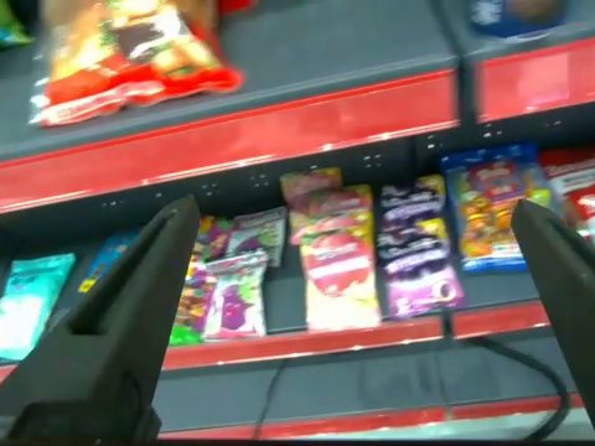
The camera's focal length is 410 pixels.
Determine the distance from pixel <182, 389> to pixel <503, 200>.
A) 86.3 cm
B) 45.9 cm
A
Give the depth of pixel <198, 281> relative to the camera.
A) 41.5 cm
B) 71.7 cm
B
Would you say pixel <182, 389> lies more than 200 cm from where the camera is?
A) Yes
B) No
B
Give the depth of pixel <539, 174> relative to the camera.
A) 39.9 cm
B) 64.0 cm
B
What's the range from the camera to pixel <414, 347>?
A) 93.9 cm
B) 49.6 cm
A
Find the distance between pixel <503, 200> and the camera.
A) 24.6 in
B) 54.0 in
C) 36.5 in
A
